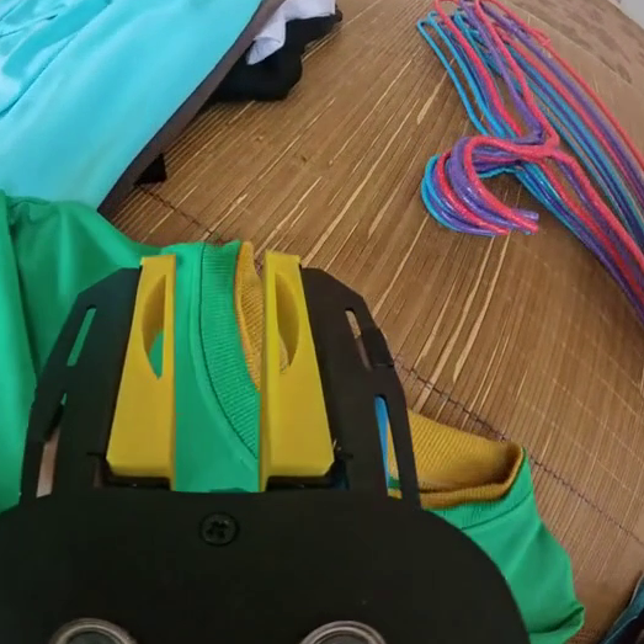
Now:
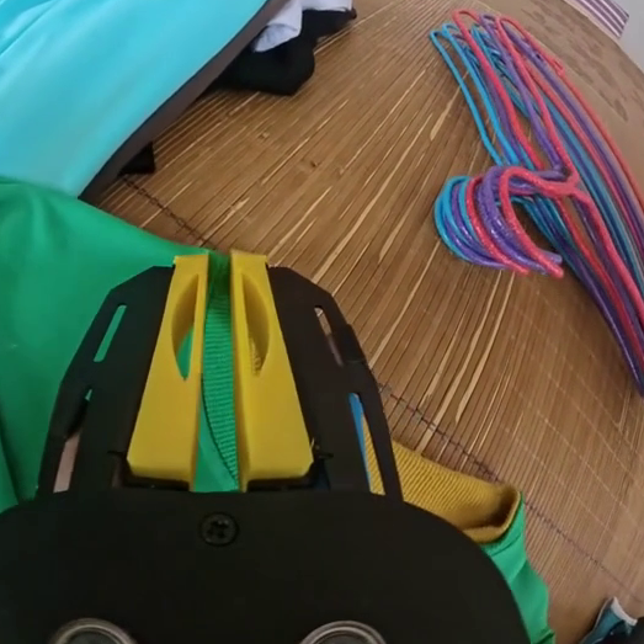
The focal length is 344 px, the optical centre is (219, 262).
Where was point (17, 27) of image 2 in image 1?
[38, 64]
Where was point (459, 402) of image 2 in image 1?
[456, 362]
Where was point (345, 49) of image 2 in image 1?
[333, 51]
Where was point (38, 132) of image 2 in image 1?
[65, 154]
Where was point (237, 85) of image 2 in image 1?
[233, 97]
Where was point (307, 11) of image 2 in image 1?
[290, 22]
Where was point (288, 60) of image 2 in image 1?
[276, 70]
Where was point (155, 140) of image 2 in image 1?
[165, 153]
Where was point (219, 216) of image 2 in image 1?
[223, 210]
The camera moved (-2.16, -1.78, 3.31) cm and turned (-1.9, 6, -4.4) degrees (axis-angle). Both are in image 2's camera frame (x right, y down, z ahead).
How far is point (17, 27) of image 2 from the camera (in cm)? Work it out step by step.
Match in image 1: (38, 64)
Lens distortion: too large to triangulate
Depth ~ 27.2 cm
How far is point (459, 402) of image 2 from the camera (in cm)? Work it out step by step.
Match in image 1: (456, 362)
Lens distortion: too large to triangulate
Depth ~ 17.8 cm
